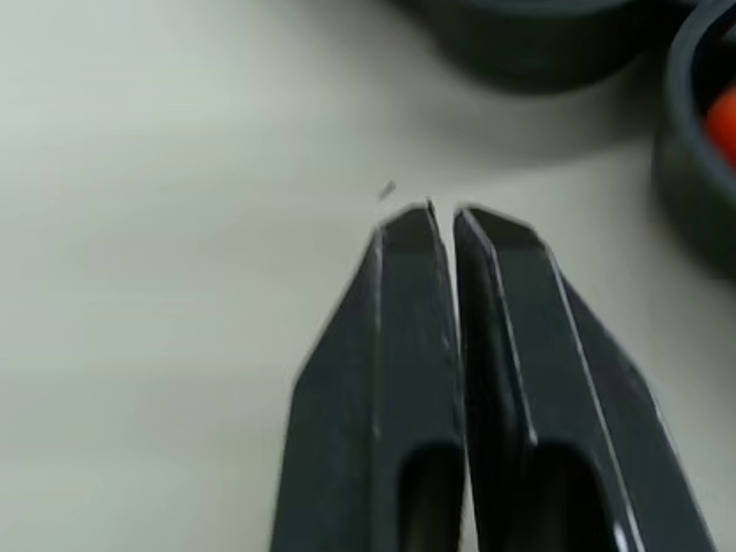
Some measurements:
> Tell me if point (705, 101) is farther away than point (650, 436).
Yes
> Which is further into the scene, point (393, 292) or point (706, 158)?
Point (706, 158)
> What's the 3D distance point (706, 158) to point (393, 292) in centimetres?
~7.0 cm
